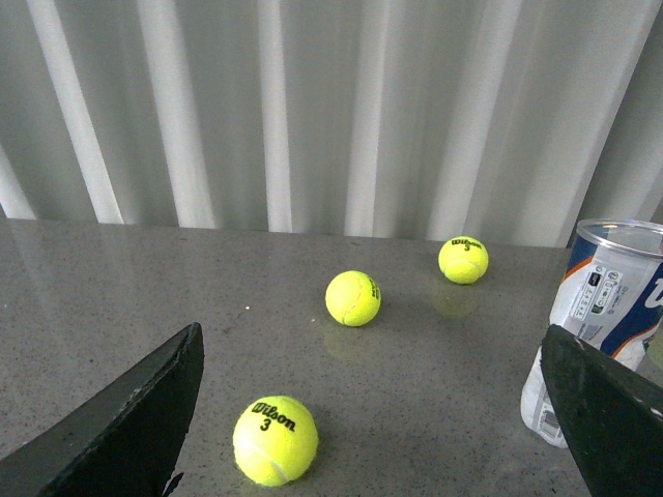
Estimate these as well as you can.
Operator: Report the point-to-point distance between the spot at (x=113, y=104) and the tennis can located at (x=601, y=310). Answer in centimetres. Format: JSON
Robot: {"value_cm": 66.9}
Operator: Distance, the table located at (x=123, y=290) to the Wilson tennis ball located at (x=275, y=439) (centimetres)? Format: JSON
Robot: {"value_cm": 34.7}
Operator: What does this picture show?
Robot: Yellow tennis balls and a clear tennis ball can with a blue and white label sit on a dark speckled surface in front of a pale pleated curtain, with black gripper fingers at the lower edges.
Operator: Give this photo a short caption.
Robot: Tennis balls and a can on a dark surface
